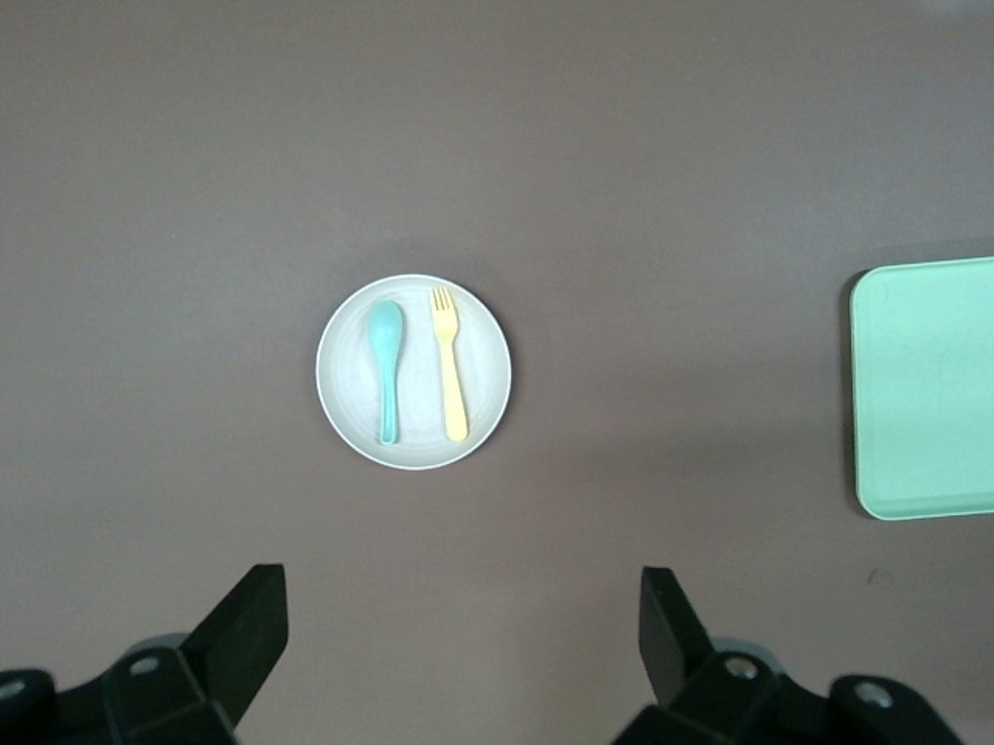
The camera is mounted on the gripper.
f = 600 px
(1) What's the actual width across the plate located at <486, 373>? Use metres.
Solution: 0.201 metres
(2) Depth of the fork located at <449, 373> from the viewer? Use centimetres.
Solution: 62.2 centimetres
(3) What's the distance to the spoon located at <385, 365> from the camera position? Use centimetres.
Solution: 61.9 centimetres
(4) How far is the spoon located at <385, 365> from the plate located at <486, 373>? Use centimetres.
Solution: 10.4 centimetres
